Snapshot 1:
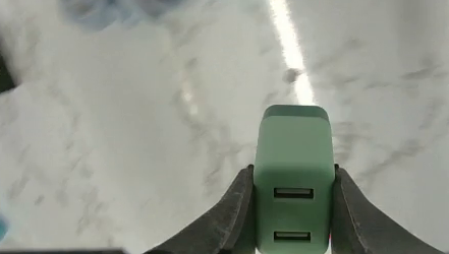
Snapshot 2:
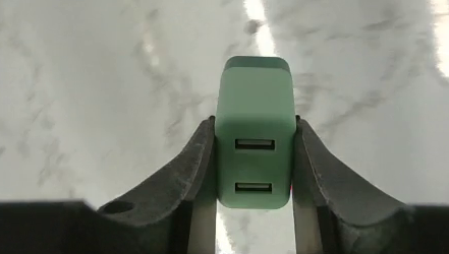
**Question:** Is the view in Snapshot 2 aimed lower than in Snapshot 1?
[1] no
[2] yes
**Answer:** [2]

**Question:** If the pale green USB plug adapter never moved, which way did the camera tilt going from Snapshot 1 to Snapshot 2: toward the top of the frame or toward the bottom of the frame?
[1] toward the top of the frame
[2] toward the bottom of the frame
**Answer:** [2]

